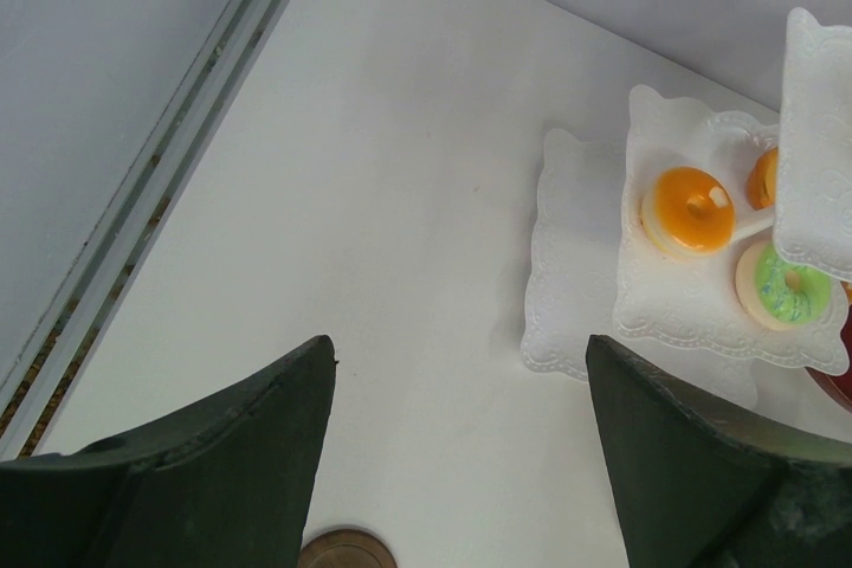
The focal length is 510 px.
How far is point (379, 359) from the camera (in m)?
0.442
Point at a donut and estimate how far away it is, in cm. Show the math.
Position in the image: (782, 289)
Edges: (737, 266), (820, 315)
Span in the image = √((820 − 737)² + (315 − 266)²) = 96 px
Actual span ≈ 6.8 cm
Distance = focal length × actual span / span in the image = 510 × 6.8 / 96 = 36.1 cm
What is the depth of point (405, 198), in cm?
48.1
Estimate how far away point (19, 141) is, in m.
0.348
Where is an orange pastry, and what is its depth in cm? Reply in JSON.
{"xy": [761, 184], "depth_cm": 37.7}
